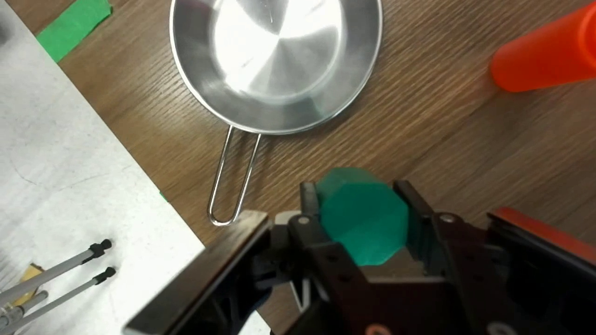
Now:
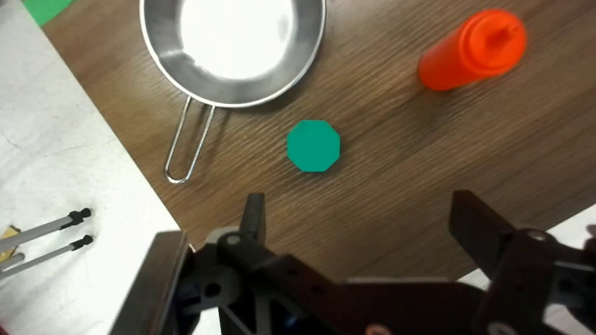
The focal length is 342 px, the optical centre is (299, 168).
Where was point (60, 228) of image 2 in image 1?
[82, 262]
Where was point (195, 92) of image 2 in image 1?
[237, 121]
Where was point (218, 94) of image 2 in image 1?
[263, 120]
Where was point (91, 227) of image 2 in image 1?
[112, 259]
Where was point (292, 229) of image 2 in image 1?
hidden
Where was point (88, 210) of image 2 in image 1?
[108, 241]
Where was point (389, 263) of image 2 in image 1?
hidden
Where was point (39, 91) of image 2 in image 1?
[50, 125]
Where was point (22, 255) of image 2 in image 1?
[45, 293]
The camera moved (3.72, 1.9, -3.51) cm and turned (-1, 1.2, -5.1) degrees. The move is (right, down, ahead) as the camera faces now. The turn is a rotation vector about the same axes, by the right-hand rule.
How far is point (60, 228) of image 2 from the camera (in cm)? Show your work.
Match in image 1: (82, 262)
Lens distortion: small
With the camera's turn undone = (82, 262) rotated by (1, -1.2, 5.1) degrees = (65, 237)
Disparity in y = 237 - 228 = 9 px, too small to triangulate
Estimated depth ≈ 93.4 cm
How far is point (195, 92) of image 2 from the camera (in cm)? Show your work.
Match in image 1: (237, 121)
Lens distortion: small
With the camera's turn undone = (237, 121) rotated by (1, -1.2, 5.1) degrees = (234, 109)
Disparity in x = 234 - 195 = 39 px
Pixels from centre = 234 - 299 = -65 px
Depth = (focal length * move right - pixels from centre * move ahead) / disparity = (342 * 3.72 - (-65) * (-3.51)) / 39 = (1272.24 - 228.15) / 39 = 1044.09 / 39 = 26.8 cm
